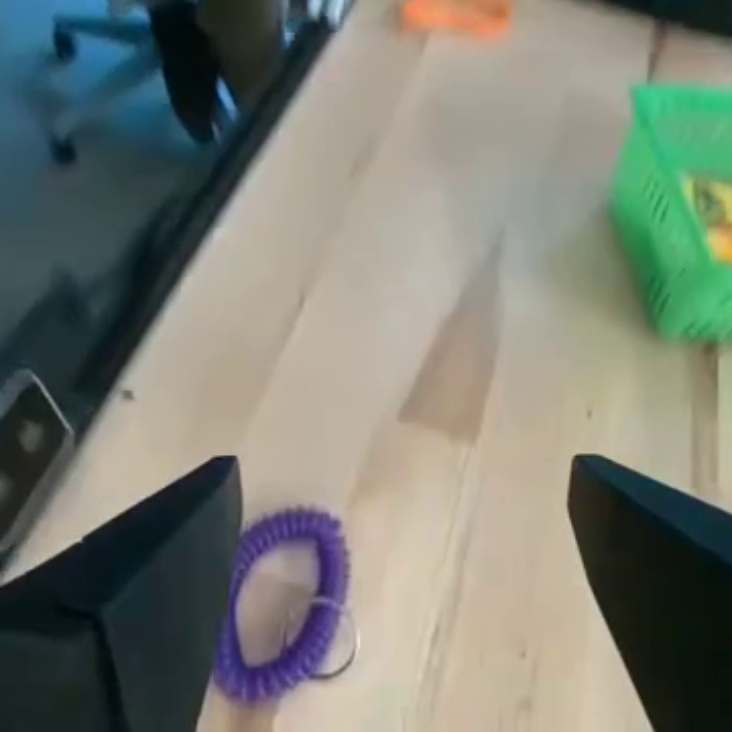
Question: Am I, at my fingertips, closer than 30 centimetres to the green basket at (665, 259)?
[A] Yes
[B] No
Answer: A

